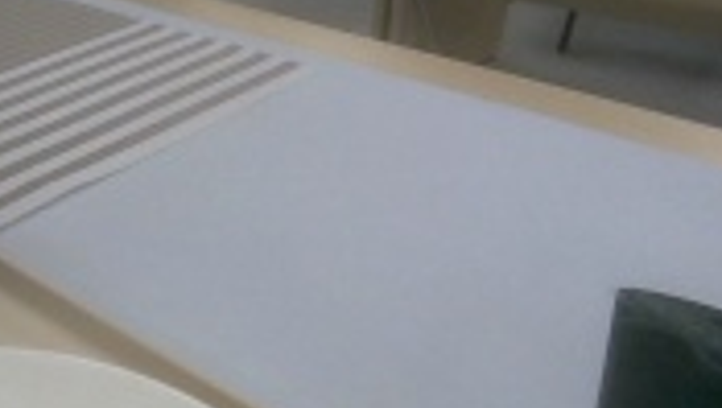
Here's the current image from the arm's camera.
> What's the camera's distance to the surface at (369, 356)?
32.7 cm
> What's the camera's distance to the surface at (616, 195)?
44.9 cm
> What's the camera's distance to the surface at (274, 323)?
33.7 cm
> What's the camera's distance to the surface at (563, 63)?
239.0 cm
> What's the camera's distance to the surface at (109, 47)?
57.3 cm
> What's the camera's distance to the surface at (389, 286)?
36.7 cm
